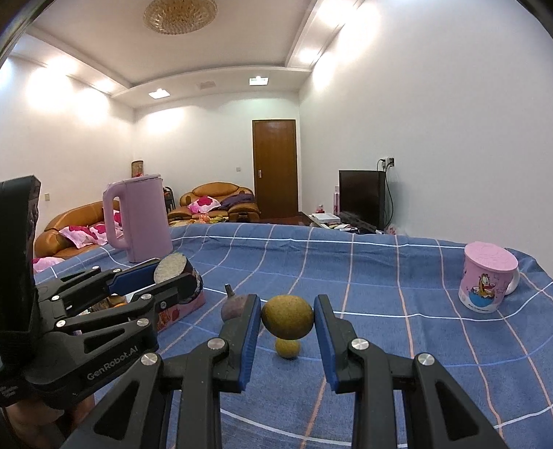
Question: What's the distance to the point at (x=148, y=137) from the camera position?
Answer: 390.8 cm

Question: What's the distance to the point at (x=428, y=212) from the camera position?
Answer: 117.2 cm

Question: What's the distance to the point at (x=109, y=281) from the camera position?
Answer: 13.8 cm

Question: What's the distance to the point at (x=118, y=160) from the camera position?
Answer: 337.3 cm

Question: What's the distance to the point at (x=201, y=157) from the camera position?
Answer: 416.4 cm

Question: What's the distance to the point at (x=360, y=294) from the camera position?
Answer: 31.6 cm

